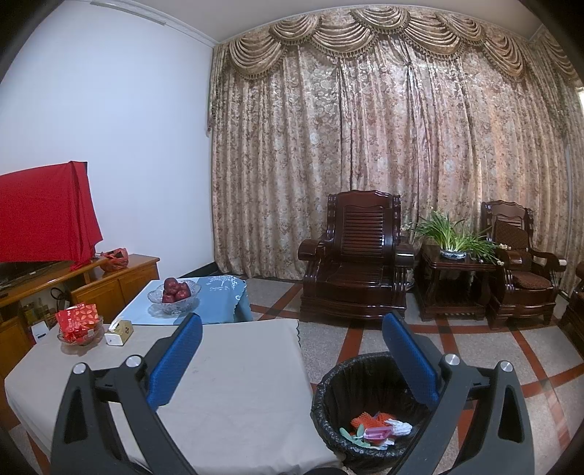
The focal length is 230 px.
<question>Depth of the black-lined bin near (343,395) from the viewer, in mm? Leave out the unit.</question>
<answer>522</answer>
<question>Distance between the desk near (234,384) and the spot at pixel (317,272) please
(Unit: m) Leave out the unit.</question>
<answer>1.205</answer>
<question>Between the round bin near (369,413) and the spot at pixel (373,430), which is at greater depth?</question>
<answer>round bin near (369,413)</answer>
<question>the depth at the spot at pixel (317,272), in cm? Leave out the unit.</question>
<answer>165.8</answer>
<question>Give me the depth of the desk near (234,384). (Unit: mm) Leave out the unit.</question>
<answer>521</answer>
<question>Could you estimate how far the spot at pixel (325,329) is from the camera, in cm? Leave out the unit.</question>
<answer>159.2</answer>
